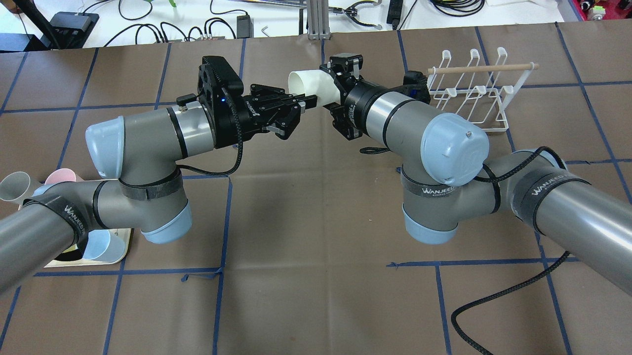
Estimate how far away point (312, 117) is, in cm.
95.3
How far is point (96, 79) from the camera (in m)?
1.06
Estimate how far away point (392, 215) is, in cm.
82.9
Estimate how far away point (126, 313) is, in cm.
76.8
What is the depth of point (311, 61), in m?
1.04
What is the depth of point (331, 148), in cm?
91.1
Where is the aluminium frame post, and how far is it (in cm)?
(318, 27), 102.8 cm
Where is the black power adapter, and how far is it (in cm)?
(396, 6), 120.7 cm
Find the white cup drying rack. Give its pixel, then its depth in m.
(498, 105), 0.926 m
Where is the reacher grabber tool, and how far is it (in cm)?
(352, 9), 121.6 cm
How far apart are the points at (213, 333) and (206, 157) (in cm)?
43.6
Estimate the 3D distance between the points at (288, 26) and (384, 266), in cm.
88.5
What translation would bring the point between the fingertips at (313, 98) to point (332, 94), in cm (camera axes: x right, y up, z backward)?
3.2, 0.8, -0.3
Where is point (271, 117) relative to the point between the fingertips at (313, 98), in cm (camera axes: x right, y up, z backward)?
-6.3, -4.3, 6.2
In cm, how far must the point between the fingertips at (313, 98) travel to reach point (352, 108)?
10.2
